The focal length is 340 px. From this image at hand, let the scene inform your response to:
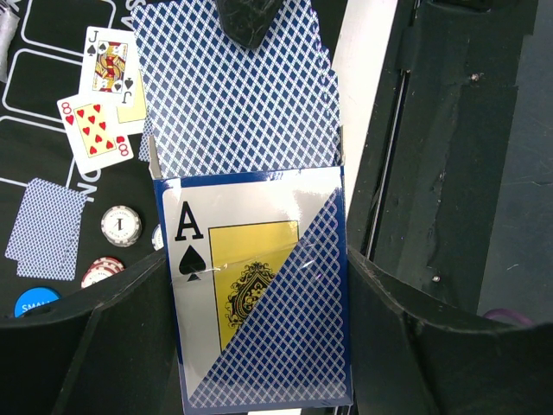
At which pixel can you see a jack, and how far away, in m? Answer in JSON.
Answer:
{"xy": [112, 64], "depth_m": 0.381}

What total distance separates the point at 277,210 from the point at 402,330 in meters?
0.060

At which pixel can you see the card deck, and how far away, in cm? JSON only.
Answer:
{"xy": [259, 294], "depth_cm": 12.1}

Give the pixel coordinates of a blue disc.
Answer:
(34, 301)

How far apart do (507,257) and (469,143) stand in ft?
0.463

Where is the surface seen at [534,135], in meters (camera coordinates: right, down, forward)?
(0.312, -0.091, 0.404)

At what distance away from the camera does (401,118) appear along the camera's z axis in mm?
398

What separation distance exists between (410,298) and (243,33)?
96mm

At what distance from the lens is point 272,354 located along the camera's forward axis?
0.402ft

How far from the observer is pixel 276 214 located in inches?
4.68

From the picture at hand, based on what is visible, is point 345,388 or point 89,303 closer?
point 89,303

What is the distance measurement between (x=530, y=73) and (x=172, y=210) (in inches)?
18.93

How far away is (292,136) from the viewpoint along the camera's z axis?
0.394ft

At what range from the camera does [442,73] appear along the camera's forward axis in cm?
40.1

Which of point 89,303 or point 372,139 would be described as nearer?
point 89,303

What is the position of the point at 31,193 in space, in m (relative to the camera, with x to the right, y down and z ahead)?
(-0.270, -0.020, 0.373)

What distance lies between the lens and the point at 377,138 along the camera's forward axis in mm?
396

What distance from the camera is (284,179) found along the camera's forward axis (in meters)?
0.118

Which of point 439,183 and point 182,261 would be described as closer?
point 182,261

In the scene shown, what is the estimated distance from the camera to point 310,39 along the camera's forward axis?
4.67 inches
